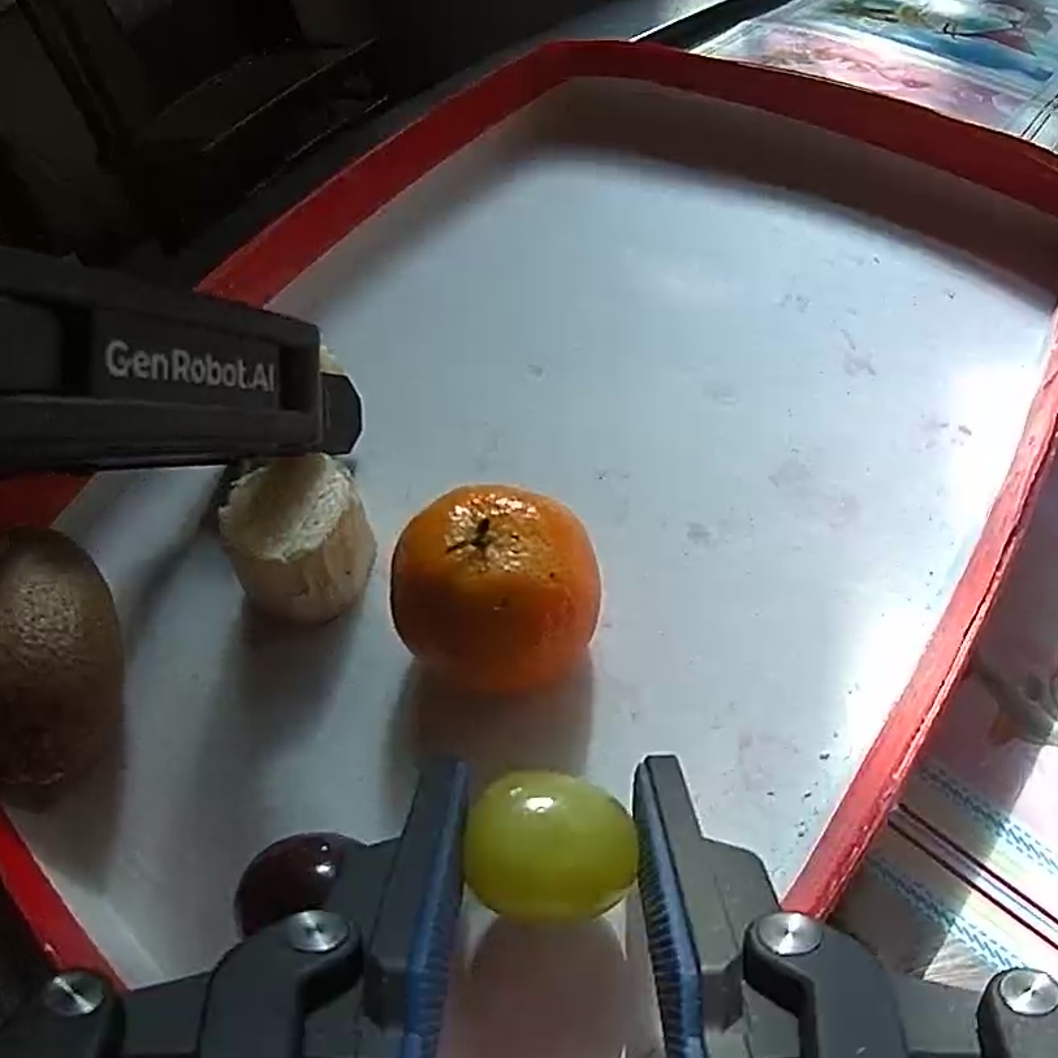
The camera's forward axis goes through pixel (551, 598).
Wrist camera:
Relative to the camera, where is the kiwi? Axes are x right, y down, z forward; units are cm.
(-10.0, 1.2, 13.2)
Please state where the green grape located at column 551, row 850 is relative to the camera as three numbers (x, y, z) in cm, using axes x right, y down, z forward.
(0.1, 3.6, 10.5)
